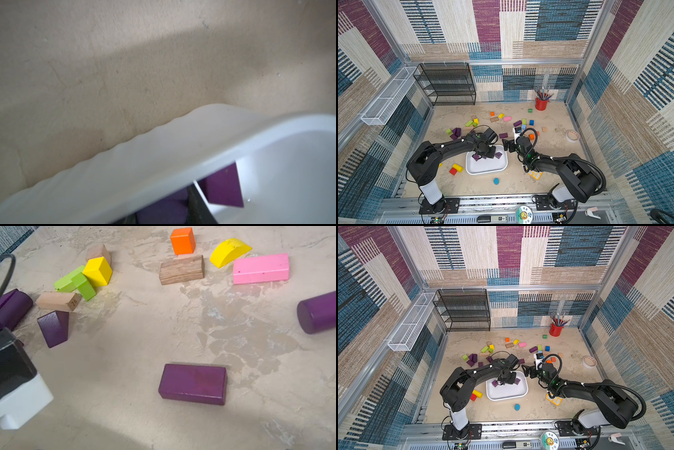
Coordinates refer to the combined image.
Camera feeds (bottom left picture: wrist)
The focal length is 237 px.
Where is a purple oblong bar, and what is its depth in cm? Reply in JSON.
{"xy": [192, 383], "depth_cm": 21.4}
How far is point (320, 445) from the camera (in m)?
0.171
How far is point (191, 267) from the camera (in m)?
0.315
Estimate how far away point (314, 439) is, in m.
0.175
